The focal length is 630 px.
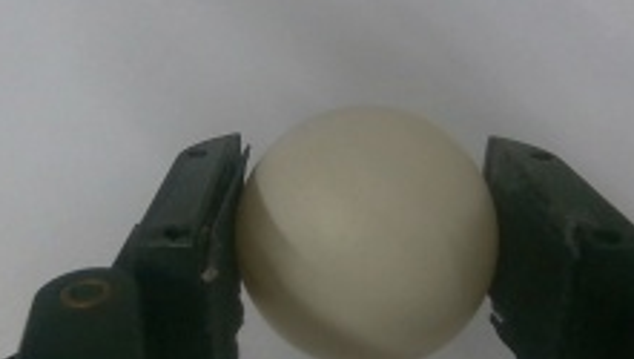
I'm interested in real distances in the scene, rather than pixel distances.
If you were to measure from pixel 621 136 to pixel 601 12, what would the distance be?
4.1 cm

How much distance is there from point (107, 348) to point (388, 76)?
14.6 cm

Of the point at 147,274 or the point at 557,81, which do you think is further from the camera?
the point at 557,81

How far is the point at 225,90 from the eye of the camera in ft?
0.62

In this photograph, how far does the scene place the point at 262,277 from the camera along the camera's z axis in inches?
3.44

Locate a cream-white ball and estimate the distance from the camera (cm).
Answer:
(368, 239), 7.8 cm

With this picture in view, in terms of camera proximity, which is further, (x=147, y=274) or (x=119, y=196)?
(x=119, y=196)

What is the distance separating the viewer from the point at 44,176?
180 mm

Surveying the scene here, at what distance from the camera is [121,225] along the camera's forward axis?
17.9cm

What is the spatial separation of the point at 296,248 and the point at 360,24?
0.13m

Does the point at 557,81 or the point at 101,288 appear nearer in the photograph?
the point at 101,288

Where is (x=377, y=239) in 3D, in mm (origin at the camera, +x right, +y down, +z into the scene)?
(7, 7, 78)

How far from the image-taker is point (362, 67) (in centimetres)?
19.2

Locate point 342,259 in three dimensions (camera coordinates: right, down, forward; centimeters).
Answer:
(0.3, 1.0, 7.9)

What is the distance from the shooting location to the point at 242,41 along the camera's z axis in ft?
0.63

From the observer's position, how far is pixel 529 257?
83 mm

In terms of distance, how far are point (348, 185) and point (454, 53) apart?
0.431 ft

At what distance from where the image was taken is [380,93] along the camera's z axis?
192 millimetres
